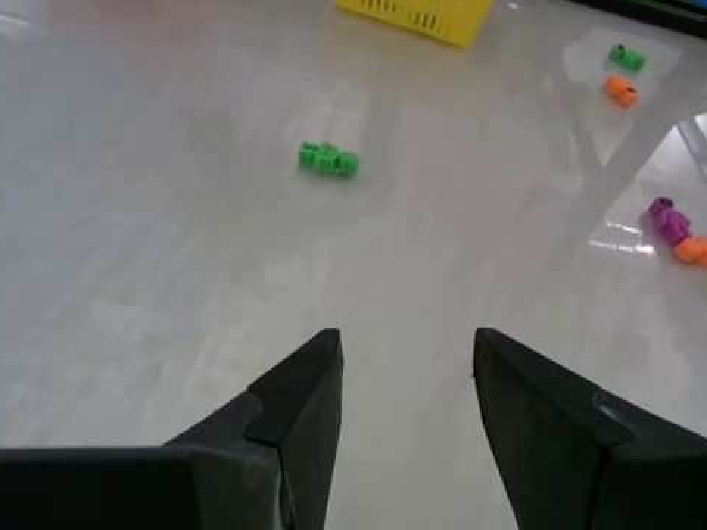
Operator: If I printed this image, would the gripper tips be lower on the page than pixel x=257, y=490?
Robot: No.
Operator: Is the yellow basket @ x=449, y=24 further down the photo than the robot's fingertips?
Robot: No.
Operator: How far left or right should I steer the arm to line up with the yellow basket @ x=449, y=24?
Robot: That's 2.4 inches right.
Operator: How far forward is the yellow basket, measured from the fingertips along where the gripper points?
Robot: Roughly 13.6 inches.
